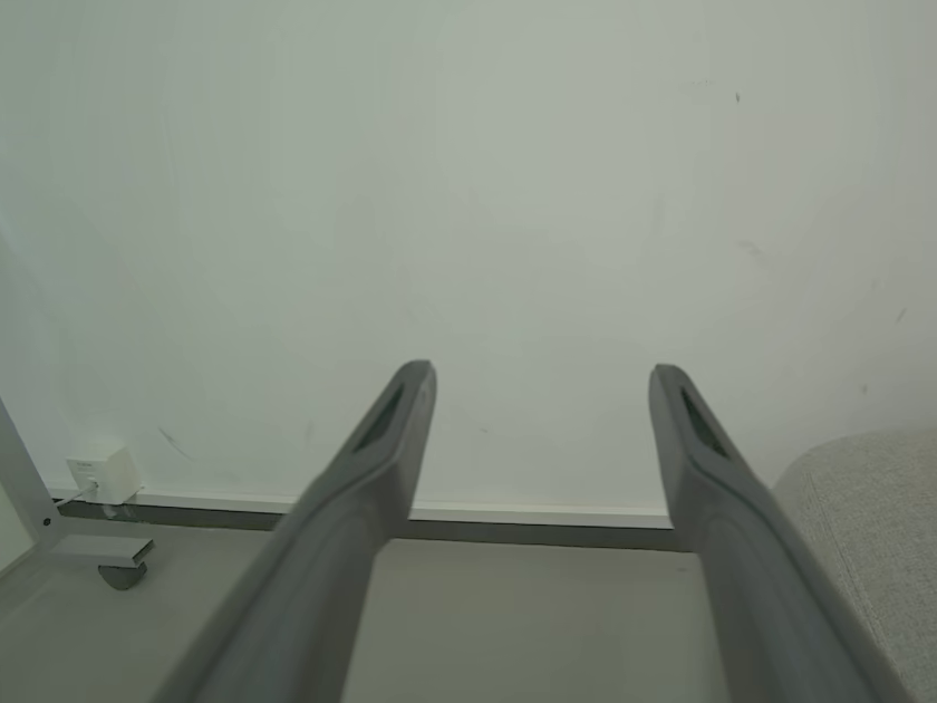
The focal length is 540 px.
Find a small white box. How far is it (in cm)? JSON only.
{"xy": [110, 470], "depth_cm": 87.4}
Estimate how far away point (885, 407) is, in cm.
63.9
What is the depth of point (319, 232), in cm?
68.6
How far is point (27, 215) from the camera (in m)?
0.760
